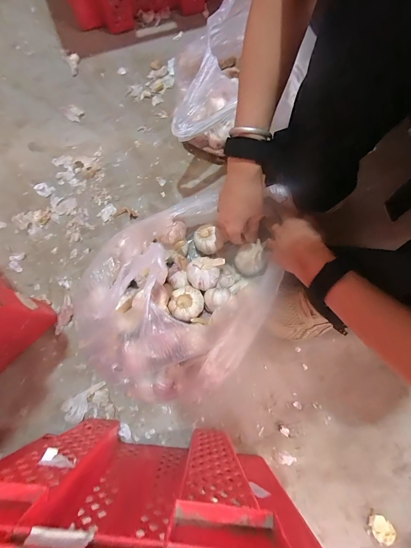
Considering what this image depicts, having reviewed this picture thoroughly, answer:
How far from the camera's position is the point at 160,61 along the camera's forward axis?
621mm

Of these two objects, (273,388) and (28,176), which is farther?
(28,176)

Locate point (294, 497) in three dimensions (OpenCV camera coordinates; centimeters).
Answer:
(15.4, 38.7, 45.6)

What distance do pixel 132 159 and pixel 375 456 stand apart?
0.760 metres

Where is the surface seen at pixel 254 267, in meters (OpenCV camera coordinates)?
(0.091, -0.012, 0.486)

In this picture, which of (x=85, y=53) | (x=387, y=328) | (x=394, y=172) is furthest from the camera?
(x=85, y=53)

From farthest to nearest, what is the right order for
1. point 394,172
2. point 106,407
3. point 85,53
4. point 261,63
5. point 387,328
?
point 85,53
point 394,172
point 106,407
point 261,63
point 387,328

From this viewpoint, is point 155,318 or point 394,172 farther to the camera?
point 394,172

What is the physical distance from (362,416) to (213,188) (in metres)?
0.537

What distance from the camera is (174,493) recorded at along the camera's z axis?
1.000 ft

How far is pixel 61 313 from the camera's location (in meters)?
0.492

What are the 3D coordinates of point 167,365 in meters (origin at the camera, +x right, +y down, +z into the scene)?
(-0.054, 0.130, 0.373)

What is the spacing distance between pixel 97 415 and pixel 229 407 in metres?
0.233

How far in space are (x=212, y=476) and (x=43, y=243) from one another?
0.502 metres

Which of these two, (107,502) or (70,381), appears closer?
(107,502)

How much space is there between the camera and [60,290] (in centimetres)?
51.0

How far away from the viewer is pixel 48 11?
0.645 metres

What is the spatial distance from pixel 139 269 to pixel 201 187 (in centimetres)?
29.7

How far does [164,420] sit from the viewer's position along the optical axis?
0.463 meters

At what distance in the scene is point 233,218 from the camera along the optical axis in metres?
0.386

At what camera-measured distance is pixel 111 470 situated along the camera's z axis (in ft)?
1.129

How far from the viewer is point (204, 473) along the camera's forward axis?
0.291 meters

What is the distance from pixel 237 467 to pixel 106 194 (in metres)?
0.531
